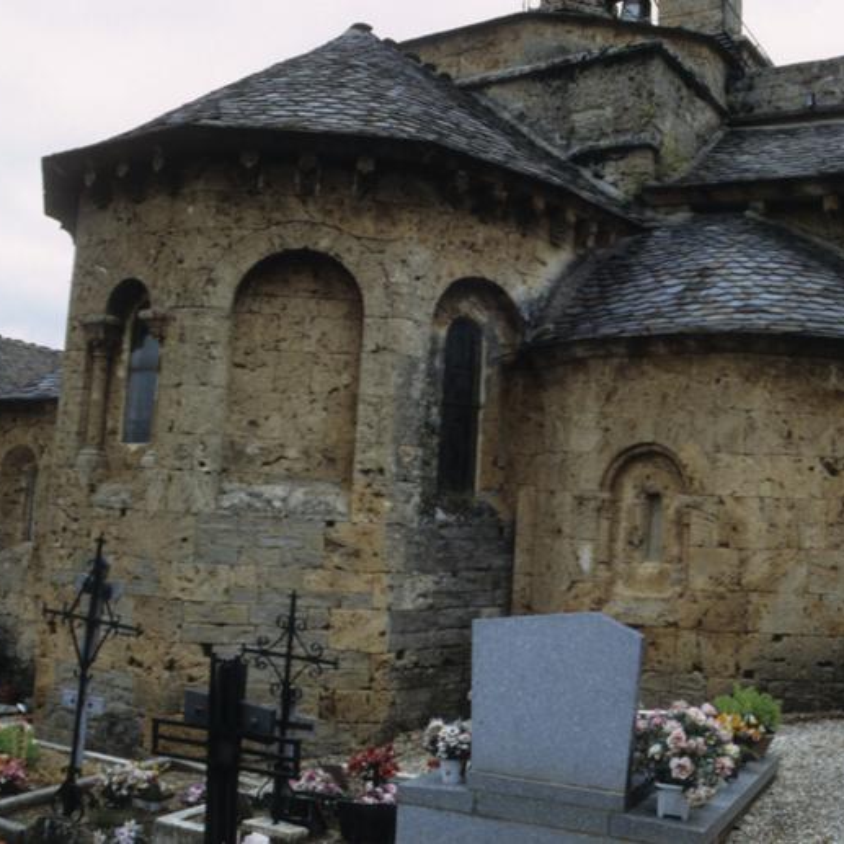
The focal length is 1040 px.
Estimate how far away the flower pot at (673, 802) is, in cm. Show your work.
Endpoints: (672, 784), (672, 819)
Real size: about 20.0 cm
Size in the image = 819 - 784 = 35 px
Distance from the camera = focal length * real size / size in the image = 1040 * 20.0 / 35 = 594.3 cm
